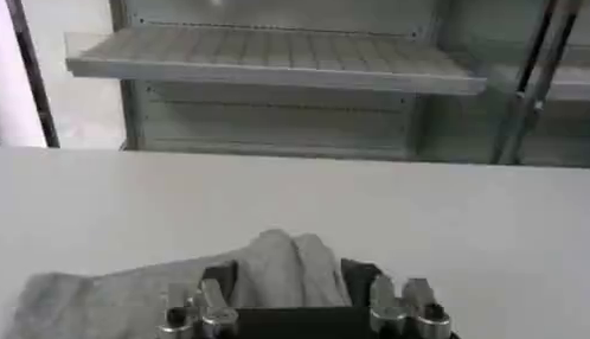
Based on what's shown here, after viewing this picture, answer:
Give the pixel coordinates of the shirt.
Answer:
(90, 314)

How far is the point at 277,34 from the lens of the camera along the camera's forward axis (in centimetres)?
102.1

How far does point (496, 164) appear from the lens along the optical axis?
2.741ft

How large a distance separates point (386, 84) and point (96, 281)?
0.746 m

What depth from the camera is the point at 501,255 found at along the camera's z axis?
23.7 centimetres

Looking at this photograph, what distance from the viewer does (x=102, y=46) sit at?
854 millimetres

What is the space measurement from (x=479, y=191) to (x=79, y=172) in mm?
302

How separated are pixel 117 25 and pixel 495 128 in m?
0.983

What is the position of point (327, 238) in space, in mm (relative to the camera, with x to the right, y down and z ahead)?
(20, 43, 237)

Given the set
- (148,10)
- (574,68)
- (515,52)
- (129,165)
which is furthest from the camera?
(148,10)

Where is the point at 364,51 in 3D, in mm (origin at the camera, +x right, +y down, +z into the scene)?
(164, -278, 939)

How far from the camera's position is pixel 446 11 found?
3.690 feet

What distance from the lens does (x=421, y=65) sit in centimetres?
87.9

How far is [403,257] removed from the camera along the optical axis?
0.228 m

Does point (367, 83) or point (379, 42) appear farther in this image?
point (379, 42)

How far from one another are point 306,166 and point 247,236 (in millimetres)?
98

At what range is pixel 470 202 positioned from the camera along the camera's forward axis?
288 mm

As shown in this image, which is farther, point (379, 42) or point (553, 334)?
point (379, 42)
